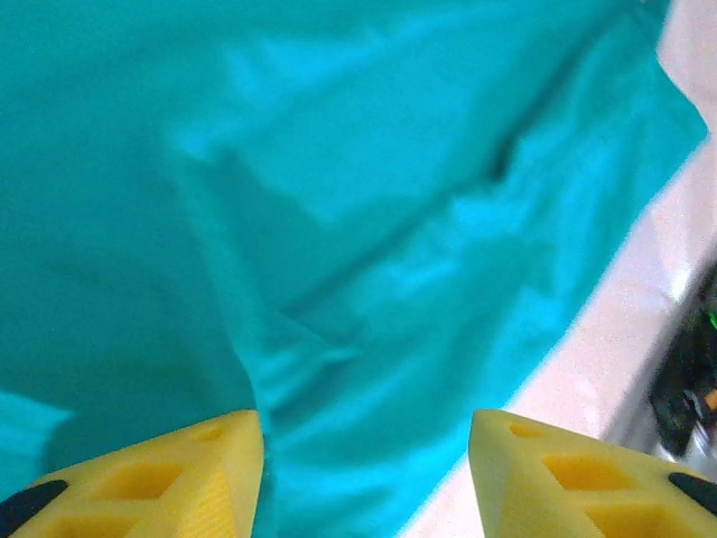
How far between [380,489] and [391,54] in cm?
15.3

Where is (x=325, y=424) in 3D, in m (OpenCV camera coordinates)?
(-0.010, 0.047, 0.133)

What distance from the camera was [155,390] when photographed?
0.350 ft

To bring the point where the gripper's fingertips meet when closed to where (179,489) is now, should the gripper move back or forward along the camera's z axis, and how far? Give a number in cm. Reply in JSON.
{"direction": "back", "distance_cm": 3.1}

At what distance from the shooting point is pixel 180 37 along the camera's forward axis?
11.6cm

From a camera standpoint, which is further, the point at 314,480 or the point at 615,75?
the point at 615,75

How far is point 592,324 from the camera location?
0.861ft

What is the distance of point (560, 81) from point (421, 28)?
104 mm

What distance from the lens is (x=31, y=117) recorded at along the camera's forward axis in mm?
96

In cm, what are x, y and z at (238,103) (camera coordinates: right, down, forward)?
(-3.5, -4.7, 12.6)

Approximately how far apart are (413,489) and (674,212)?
337 millimetres

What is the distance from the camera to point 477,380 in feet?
0.567

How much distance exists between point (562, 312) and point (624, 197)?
0.115 m

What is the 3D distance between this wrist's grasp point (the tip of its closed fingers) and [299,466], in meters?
0.044

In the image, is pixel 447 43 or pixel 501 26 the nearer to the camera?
pixel 447 43

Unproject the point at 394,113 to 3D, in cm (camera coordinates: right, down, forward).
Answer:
(1.3, -5.8, 16.4)

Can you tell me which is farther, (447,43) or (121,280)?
(447,43)

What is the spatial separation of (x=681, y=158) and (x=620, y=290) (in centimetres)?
12.4

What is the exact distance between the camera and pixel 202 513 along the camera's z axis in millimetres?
63

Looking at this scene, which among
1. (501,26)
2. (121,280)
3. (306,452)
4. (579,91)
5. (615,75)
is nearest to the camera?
(121,280)

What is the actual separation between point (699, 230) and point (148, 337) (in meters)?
0.463

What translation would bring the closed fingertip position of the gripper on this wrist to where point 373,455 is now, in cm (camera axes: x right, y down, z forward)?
(0.3, 2.6, 4.8)

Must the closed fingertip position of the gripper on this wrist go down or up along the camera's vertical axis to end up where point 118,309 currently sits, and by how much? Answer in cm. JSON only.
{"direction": "up", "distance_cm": 2.5}

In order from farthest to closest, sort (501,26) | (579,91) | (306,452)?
(579,91), (501,26), (306,452)

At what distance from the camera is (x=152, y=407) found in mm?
106

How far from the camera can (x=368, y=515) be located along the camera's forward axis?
139 millimetres

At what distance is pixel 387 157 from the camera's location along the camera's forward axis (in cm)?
16.1
